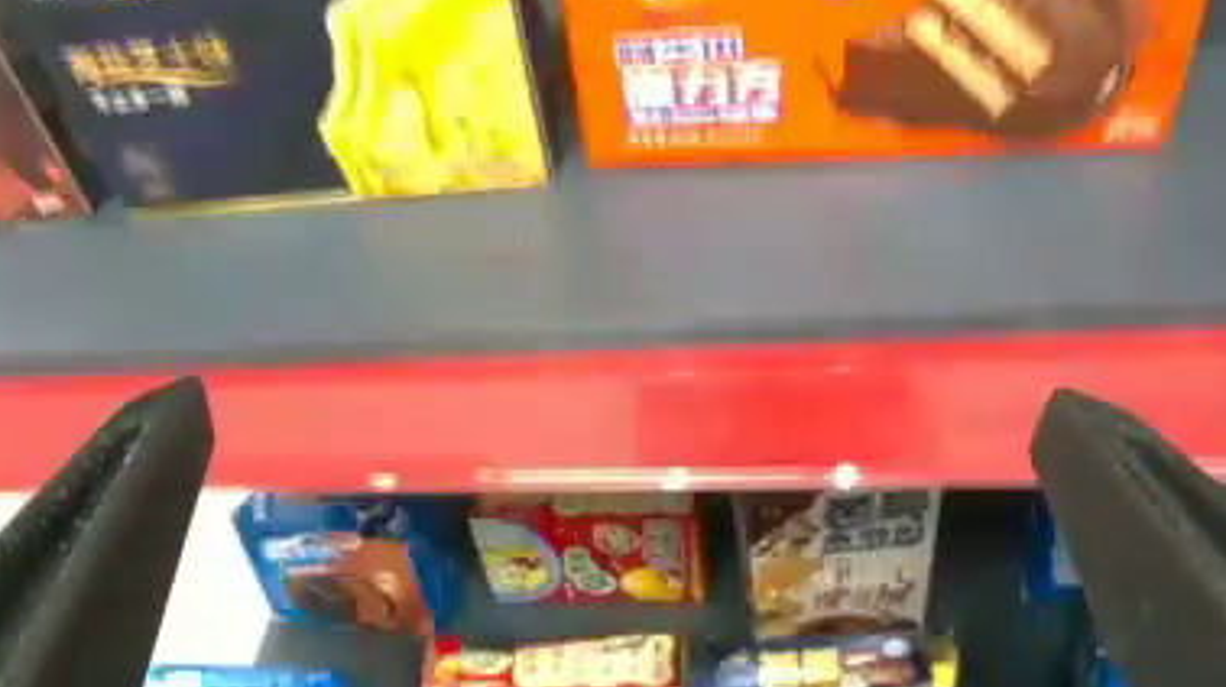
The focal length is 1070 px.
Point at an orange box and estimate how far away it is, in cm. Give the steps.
Location: (880, 14)
Endpoints: (565, 25), (1201, 25)
Size in pixels = 1201 - 565 = 636 px
True size ≈ 17.2 cm
Depth = focal length × true size / size in pixels = 1070 × 17.2 / 636 = 28.9 cm
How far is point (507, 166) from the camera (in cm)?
33.6
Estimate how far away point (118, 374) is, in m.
0.321
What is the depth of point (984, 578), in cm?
66.7
